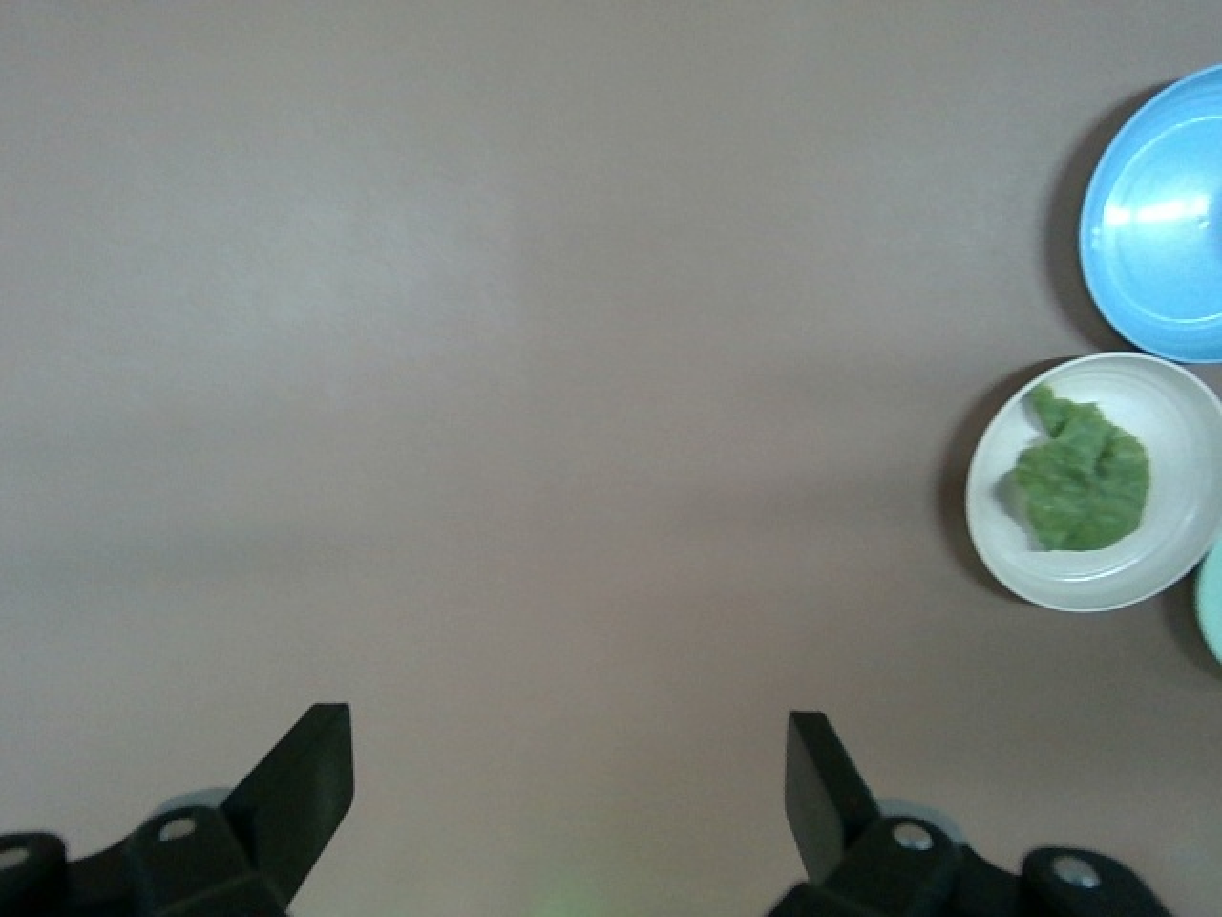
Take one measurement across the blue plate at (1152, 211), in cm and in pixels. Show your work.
Actual size ≈ 17.0 cm
Edge pixels: (1150, 100), (1150, 352)
Size in pixels = 352 - 100 = 252 px
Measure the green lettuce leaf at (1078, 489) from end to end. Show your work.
Actual size ≈ 11.1 cm
Edge pixels: (1065, 549), (1097, 405)
Size in pixels = √((1097 - 1065)² + (549 - 405)²) = 148 px
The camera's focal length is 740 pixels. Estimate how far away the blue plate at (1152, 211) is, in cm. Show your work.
Depth = focal length × actual size / size in pixels = 740 × 17.0 / 252 = 49.9 cm
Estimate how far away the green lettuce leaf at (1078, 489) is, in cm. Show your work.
Depth = focal length × actual size / size in pixels = 740 × 11.1 / 148 = 55.5 cm
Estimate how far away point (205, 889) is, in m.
0.089
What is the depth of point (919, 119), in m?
0.516
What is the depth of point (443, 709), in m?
0.619
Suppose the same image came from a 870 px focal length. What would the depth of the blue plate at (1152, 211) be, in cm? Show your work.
Depth = focal length × actual size / size in pixels = 870 × 17.0 / 252 = 58.7 cm
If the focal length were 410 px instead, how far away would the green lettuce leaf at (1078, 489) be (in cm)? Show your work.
Depth = focal length × actual size / size in pixels = 410 × 11.1 / 148 = 30.8 cm
